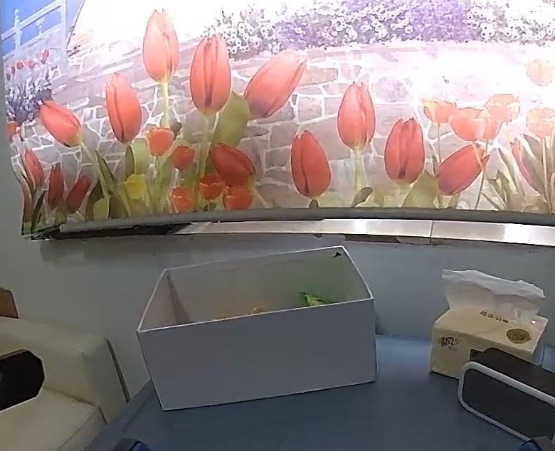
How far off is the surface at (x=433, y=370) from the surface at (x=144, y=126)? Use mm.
Around 627 mm.
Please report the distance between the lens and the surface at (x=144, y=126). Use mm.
Around 763 mm.
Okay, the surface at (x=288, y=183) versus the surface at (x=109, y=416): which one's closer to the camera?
The surface at (x=288, y=183).
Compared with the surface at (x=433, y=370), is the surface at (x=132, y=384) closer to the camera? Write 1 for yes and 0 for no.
0
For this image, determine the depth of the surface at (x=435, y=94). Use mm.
Around 572 mm.
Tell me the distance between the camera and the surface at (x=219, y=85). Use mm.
Around 690 mm.
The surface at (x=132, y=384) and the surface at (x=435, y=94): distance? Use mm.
Around 966 mm.
